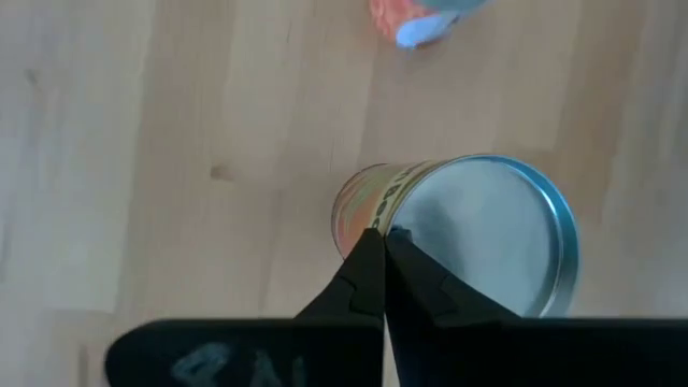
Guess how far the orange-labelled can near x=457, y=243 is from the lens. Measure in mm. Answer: It's about 129 mm away.
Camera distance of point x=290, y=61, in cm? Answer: Close to 22.3 cm.
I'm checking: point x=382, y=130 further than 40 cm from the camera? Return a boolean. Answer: false
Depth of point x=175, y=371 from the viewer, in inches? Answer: That's 1.3 in.
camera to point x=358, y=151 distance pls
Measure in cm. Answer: I'd say 23.2 cm.
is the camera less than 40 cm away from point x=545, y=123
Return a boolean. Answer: true
